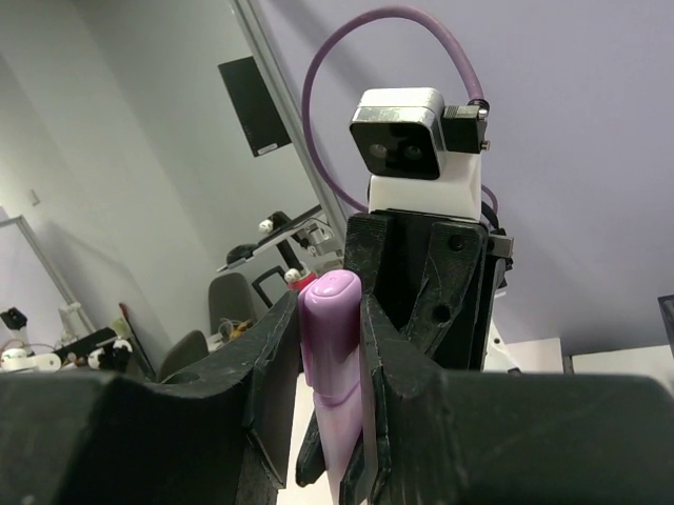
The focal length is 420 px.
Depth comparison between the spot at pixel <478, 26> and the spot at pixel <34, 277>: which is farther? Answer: the spot at pixel <34, 277>
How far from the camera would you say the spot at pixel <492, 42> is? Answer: 60.9 cm
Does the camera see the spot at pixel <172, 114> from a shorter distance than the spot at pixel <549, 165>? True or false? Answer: false
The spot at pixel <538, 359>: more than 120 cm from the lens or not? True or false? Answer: false
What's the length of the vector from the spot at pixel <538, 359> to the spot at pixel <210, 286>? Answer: 257.0 cm
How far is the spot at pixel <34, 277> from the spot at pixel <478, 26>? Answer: 292.8 cm
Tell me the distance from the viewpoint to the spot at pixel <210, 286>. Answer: 293.1 cm
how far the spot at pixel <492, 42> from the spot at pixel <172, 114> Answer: 246.3 cm
